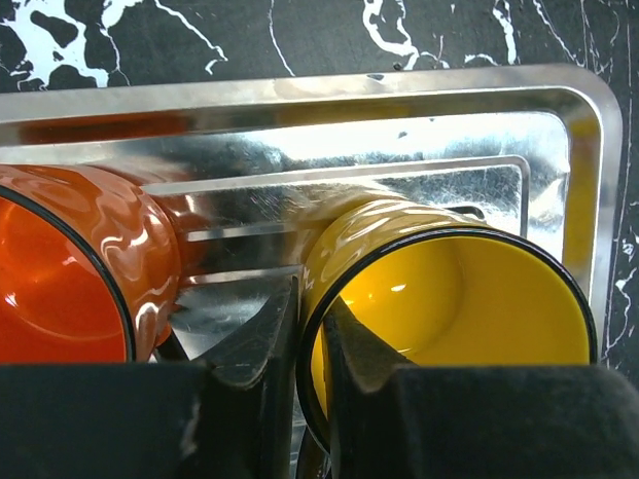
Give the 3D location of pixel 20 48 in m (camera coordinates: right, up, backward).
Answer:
(-0.121, 0.077, -0.160)

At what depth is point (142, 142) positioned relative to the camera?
173 mm

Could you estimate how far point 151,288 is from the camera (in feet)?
0.417

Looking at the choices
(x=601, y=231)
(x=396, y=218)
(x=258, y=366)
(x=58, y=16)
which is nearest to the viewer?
(x=258, y=366)

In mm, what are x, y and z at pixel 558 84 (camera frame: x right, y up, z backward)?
(110, 71, -185)

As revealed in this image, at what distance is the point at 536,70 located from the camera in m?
0.184

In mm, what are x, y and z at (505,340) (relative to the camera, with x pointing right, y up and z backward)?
(70, -38, -152)

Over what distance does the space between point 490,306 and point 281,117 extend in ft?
0.388

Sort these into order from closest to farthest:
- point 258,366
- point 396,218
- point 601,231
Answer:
point 258,366, point 396,218, point 601,231

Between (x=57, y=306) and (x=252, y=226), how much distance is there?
0.093 meters

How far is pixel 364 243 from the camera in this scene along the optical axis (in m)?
0.123

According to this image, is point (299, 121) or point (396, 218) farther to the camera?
point (299, 121)

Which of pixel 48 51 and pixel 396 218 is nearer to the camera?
pixel 396 218

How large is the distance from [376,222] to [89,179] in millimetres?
100

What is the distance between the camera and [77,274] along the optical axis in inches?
6.92

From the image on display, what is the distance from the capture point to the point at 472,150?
195mm

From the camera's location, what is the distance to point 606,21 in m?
0.192

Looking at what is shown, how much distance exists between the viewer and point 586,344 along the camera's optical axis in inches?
4.75

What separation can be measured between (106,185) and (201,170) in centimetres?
4.5

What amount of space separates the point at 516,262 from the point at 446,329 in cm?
6.3

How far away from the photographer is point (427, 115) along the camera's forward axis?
18.8 centimetres
